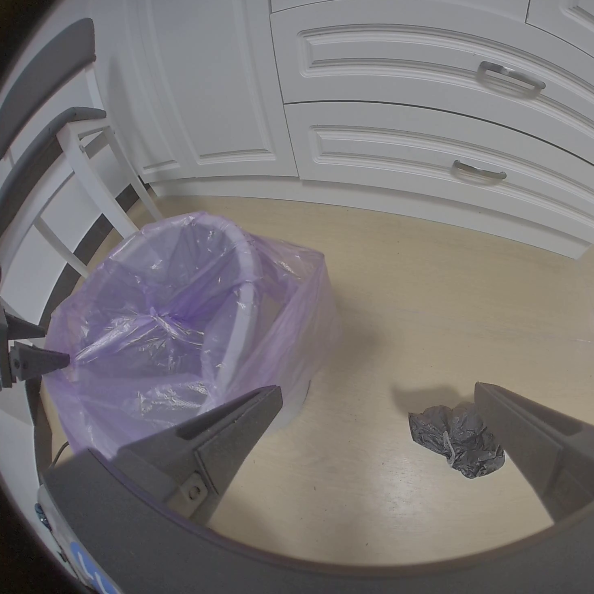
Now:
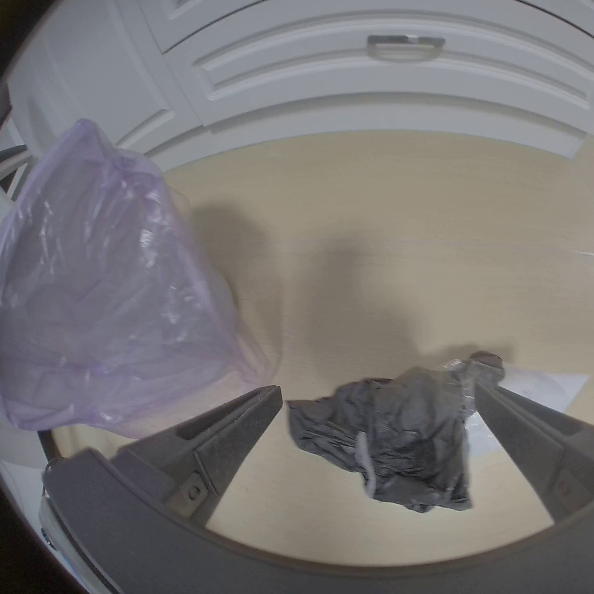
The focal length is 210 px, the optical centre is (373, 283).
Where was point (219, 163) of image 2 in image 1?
[309, 215]
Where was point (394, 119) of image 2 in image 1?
[456, 219]
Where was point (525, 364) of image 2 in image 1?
hidden
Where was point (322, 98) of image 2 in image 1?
[410, 193]
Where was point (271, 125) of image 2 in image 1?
[362, 199]
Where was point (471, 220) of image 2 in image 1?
[502, 310]
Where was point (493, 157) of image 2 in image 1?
[522, 260]
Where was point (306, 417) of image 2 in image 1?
[424, 422]
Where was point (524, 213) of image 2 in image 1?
[538, 308]
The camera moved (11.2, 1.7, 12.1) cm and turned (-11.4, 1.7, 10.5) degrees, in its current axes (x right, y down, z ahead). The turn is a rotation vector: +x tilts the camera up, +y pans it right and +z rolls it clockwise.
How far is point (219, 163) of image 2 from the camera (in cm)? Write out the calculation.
Match in image 1: (309, 215)
Lens distortion: too large to triangulate
Depth: about 35.0 cm
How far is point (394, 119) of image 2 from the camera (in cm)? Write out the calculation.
Match in image 1: (456, 219)
Lens distortion: too large to triangulate
Depth: about 32.3 cm
